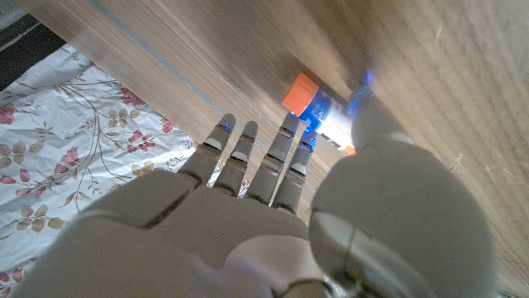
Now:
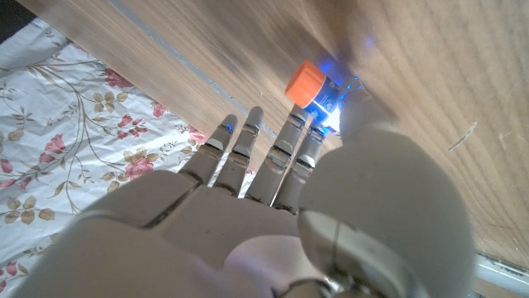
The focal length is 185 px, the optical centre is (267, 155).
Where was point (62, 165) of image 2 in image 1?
[74, 176]
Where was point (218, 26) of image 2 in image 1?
[219, 58]
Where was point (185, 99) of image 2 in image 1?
[191, 118]
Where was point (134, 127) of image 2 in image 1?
[143, 142]
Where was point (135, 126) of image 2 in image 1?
[144, 141]
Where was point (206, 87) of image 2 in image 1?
[210, 108]
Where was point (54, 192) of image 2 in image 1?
[65, 202]
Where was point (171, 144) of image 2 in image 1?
[177, 159]
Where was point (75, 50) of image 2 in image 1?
[96, 71]
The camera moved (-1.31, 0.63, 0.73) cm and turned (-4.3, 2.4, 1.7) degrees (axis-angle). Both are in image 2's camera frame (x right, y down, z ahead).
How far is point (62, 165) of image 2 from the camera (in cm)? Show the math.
Match in image 1: (74, 176)
Lens distortion: small
Corrected for the turn = (74, 176) rotated by (4.3, -2.4, -1.7) degrees = (59, 169)
Parallax in y = 169 - 165 = 4 px, too small to triangulate
Depth by eye ~ 35.8 cm
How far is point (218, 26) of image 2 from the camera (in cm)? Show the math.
Match in image 1: (219, 58)
Lens distortion: small, but non-square pixels can throw off triangulation
Depth by eye ~ 16.3 cm
